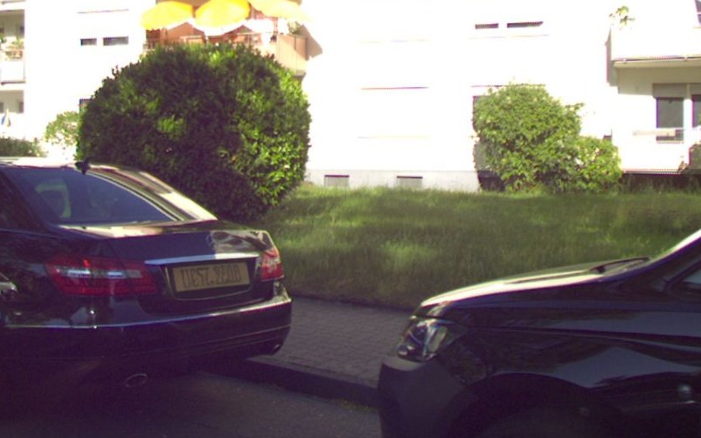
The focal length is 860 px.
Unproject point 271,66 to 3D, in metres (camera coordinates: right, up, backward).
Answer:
(-1.21, 2.26, -12.85)

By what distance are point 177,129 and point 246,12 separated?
1381 centimetres

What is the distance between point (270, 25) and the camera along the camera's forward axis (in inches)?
1049

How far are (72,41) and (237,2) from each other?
679cm

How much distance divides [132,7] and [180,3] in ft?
5.17

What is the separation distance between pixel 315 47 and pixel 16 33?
12143 millimetres

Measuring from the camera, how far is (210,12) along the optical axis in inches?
960

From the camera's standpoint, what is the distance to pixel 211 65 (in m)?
12.1

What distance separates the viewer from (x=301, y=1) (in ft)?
85.7

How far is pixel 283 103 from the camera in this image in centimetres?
1243

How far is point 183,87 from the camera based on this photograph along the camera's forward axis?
1185 cm

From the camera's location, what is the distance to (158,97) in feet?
38.6

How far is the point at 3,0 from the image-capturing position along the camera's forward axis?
2830cm

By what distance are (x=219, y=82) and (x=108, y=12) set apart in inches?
688

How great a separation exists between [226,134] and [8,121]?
19.8 metres

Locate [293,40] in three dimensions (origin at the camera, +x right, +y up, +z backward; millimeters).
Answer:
(-1704, 5161, -25179)

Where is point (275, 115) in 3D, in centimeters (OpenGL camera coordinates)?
(-108, 144, -1214)

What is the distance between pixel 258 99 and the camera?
1201 cm
